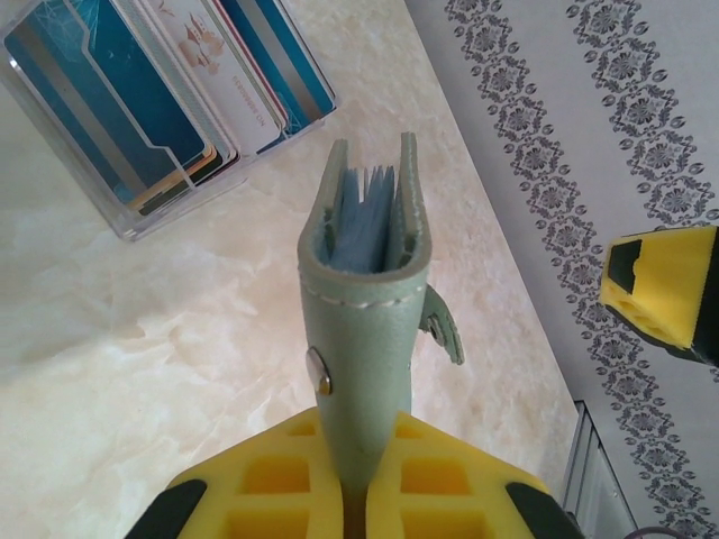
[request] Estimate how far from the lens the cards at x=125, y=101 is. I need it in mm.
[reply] roughly 196 millimetres
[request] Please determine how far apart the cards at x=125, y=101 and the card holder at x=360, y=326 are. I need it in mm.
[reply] roughly 194 millimetres
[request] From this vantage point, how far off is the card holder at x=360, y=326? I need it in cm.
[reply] roughly 5.3 centimetres
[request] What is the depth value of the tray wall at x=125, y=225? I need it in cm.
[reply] roughly 21.8 centimetres
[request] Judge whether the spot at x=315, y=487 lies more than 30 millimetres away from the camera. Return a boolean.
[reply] true
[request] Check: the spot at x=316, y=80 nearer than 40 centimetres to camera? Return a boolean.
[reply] true
